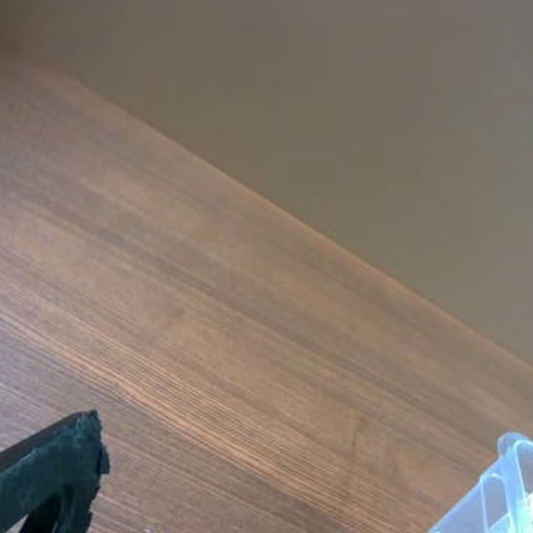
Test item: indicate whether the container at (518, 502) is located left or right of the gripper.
Right.
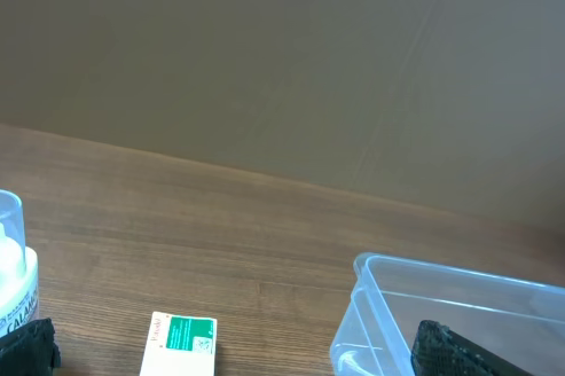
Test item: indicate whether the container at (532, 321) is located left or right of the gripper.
Right.
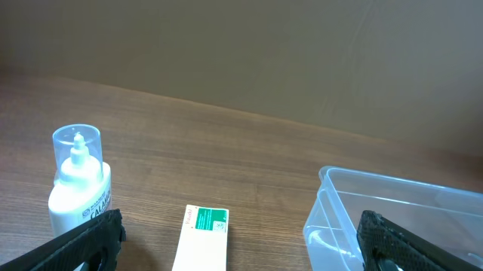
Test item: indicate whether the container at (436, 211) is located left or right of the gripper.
Right.
